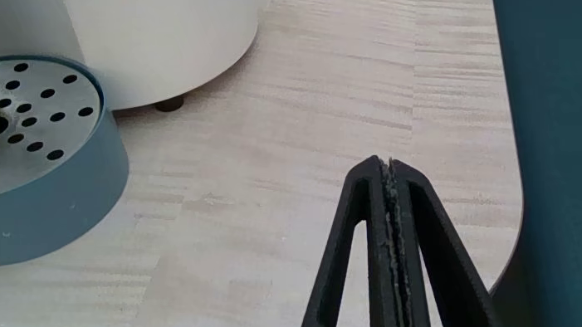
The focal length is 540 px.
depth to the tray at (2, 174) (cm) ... 27
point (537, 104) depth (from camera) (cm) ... 81
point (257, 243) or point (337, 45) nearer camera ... point (257, 243)
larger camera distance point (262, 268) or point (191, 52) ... point (191, 52)
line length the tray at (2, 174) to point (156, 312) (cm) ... 10
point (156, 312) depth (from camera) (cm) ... 26
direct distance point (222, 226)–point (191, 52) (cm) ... 12
